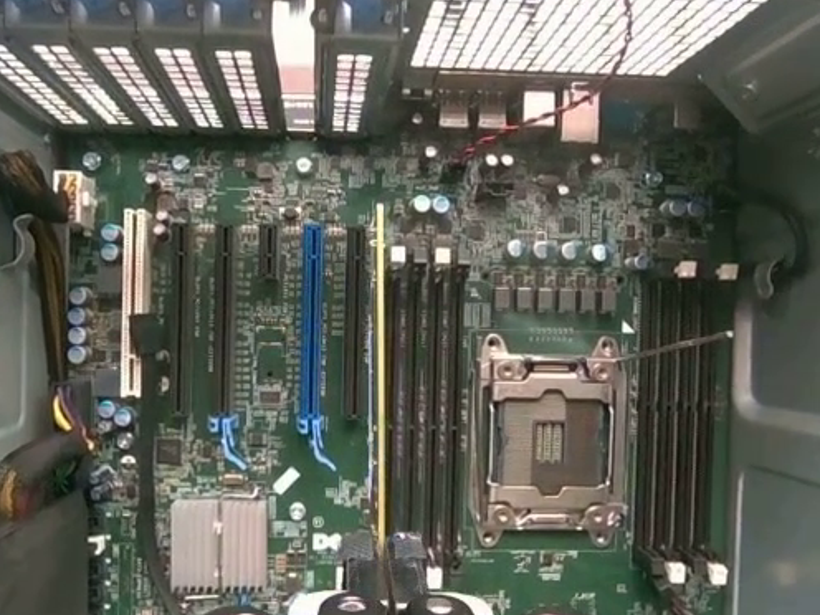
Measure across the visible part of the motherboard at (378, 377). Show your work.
True size ≈ 30.9 cm
Opposite edges: (90, 381), (727, 374)
Size in the image = sqrt((727 - 90)^2 + (381 - 374)^2) = 637 px
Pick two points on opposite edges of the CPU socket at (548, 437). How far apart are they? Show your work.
True size ≈ 8.4 cm
Opposite edges: (547, 529), (549, 355)
Size in the image = sqrt((549 - 547)^2 + (529 - 355)^2) = 174 px
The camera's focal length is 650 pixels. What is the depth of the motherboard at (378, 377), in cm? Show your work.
Distance from the camera = focal length * true size / size in the image = 650 * 30.9 / 637 = 31.5 cm
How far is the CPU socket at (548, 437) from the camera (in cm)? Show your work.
Distance from the camera = focal length * true size / size in the image = 650 * 8.4 / 174 = 31.4 cm
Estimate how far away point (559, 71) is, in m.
0.28
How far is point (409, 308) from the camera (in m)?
0.31
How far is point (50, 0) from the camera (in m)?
0.20
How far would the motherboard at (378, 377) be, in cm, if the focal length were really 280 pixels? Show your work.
Distance from the camera = focal length * true size / size in the image = 280 * 30.9 / 637 = 13.6 cm
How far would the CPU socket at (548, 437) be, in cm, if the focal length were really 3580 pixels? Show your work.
Distance from the camera = focal length * true size / size in the image = 3580 * 8.4 / 174 = 172.8 cm
